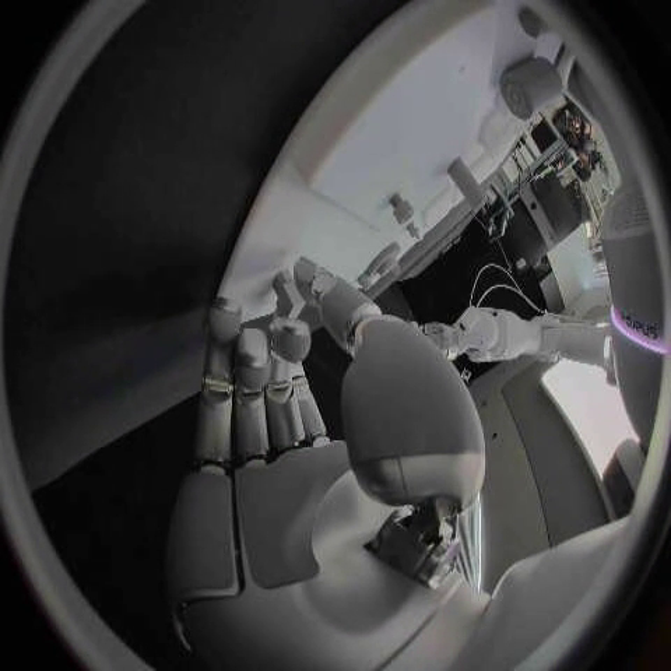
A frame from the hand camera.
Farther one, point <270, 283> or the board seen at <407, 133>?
Probably point <270, 283>.
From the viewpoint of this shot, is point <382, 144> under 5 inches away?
Yes.
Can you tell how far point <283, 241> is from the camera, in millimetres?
That's 102 millimetres.
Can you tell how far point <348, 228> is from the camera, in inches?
About 5 inches.
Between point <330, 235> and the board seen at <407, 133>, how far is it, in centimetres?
Somewhere around 8 centimetres.
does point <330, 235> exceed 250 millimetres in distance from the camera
No.
